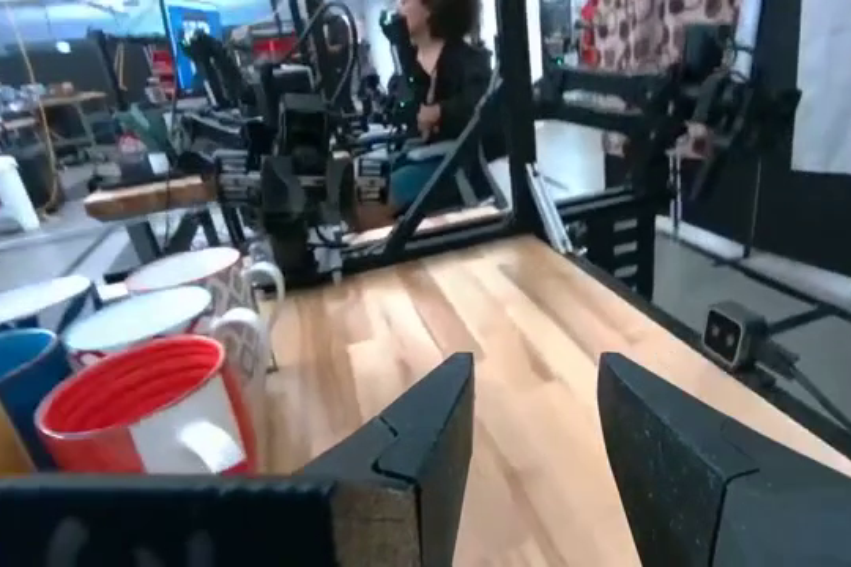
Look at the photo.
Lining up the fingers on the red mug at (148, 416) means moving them 170 mm left and 80 mm down.
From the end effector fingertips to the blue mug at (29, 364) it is 338 mm.
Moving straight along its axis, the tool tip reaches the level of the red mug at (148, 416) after 101 mm.
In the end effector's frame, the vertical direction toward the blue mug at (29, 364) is down.
